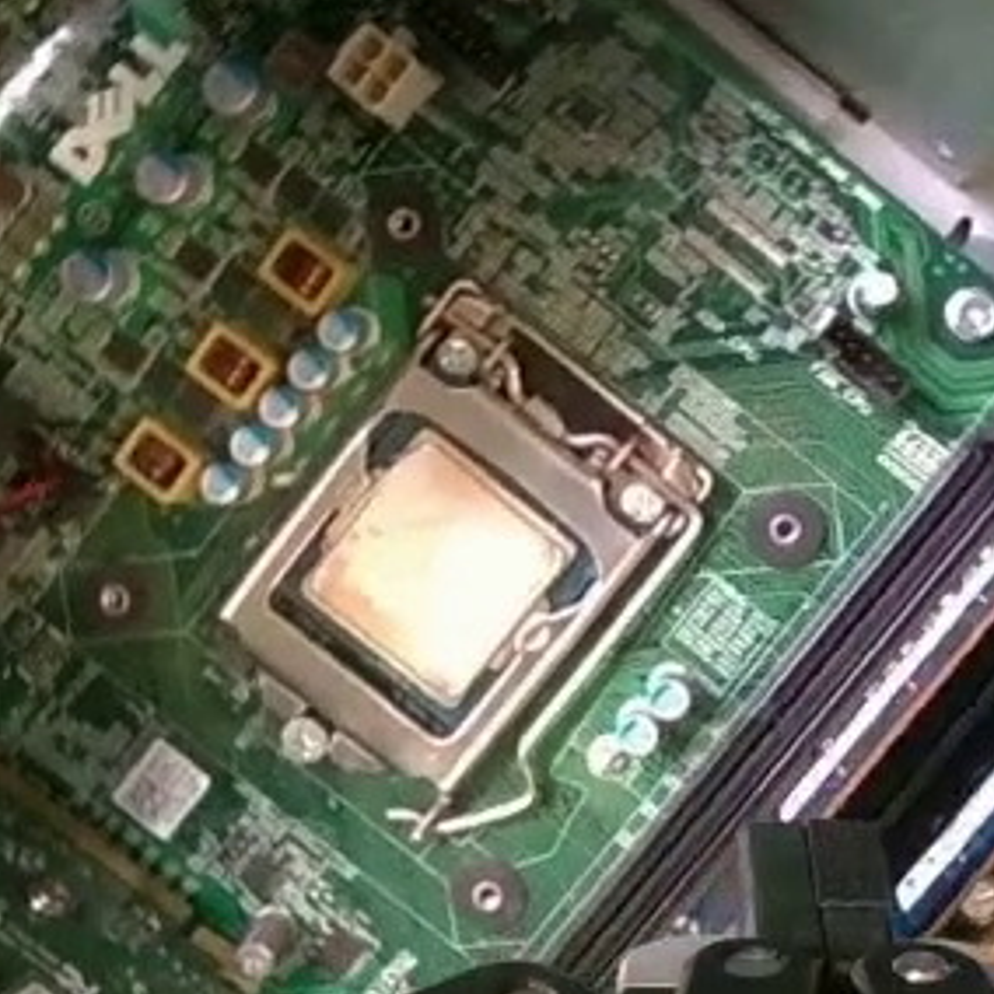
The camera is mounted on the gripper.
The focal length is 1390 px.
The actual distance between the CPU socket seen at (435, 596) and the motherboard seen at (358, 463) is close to 0.023 m.
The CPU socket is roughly 0.067 m across.
